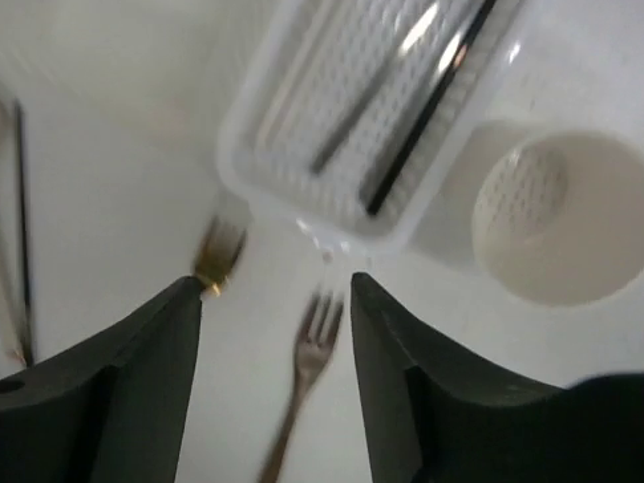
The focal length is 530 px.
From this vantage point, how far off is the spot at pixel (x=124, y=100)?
28cm.

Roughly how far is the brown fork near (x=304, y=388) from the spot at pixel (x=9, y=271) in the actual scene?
20cm.

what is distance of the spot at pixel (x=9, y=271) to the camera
32cm.

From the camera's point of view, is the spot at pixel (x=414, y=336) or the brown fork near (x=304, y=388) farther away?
The brown fork near (x=304, y=388).

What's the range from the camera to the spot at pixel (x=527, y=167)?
28cm.

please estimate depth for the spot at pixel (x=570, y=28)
27cm.

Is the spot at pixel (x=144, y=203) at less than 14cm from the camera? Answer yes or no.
No.

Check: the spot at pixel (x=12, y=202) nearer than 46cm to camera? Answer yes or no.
Yes.

